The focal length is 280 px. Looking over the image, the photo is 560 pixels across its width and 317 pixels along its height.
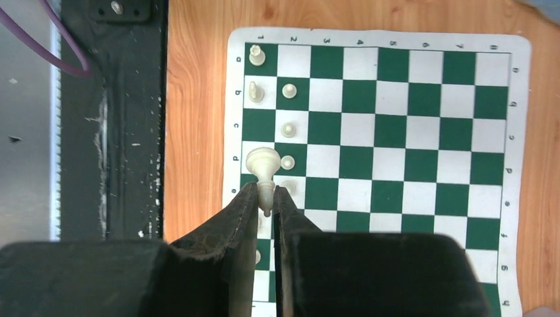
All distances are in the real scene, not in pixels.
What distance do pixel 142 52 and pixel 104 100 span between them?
0.071m

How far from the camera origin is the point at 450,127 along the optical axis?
0.316 metres

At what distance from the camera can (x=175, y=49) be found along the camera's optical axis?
324 mm

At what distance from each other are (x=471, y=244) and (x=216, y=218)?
337 millimetres

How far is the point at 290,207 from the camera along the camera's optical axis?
0.110m

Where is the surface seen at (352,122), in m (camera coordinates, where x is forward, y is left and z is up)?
(0.319, -0.085, 0.039)

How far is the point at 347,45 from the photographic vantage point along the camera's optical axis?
1.039 ft

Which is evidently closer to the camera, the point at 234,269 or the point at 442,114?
the point at 234,269

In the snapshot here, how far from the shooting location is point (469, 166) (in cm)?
31.7

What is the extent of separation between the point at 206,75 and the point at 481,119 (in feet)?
1.033

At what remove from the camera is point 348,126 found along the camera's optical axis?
31.9 cm

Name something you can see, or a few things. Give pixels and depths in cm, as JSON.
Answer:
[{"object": "thin green-and-white checked board", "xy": [409, 132], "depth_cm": 31.8}]

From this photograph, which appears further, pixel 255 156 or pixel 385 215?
pixel 385 215

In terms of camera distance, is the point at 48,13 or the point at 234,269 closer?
the point at 234,269

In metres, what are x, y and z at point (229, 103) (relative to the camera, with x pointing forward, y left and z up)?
(0.322, 0.054, 0.061)

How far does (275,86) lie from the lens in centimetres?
32.1

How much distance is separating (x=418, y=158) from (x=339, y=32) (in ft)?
0.550

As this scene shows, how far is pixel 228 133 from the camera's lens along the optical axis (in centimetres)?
32.4
